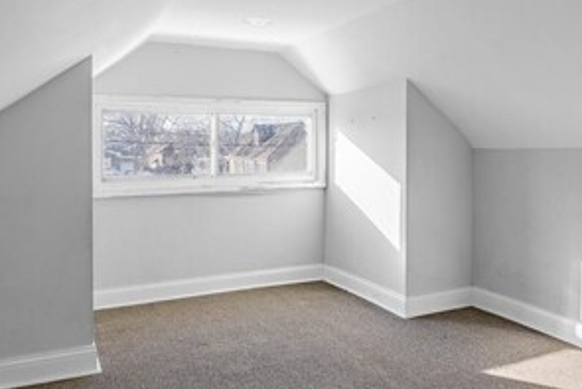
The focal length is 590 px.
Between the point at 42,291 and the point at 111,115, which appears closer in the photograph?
the point at 42,291

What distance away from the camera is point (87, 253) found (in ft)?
10.4

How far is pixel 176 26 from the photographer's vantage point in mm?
3956

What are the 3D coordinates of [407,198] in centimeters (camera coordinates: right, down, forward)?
(83, 2, 408)

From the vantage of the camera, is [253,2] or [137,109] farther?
[137,109]

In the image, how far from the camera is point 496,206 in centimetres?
410

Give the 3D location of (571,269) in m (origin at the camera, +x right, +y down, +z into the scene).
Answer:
(1.74, 0.46, 3.55)

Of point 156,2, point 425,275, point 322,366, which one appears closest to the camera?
point 156,2

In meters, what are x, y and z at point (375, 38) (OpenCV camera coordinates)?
(0.55, -1.00, 3.71)

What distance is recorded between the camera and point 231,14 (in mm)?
3590

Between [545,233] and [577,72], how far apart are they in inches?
50.0

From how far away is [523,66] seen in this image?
304 cm

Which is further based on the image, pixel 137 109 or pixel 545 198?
pixel 137 109

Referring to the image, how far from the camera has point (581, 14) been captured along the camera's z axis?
8.00ft

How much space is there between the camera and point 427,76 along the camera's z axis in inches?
149

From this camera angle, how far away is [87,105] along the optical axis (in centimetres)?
310

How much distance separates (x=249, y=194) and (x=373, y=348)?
72.5 inches

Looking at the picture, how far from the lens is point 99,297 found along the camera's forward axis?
4420 mm

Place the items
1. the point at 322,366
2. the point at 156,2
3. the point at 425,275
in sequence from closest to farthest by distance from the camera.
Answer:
the point at 156,2 → the point at 322,366 → the point at 425,275

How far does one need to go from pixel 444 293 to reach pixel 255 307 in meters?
1.40

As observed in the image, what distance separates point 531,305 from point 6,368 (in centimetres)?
312

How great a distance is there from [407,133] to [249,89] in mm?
1466

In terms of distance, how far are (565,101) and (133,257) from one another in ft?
10.5
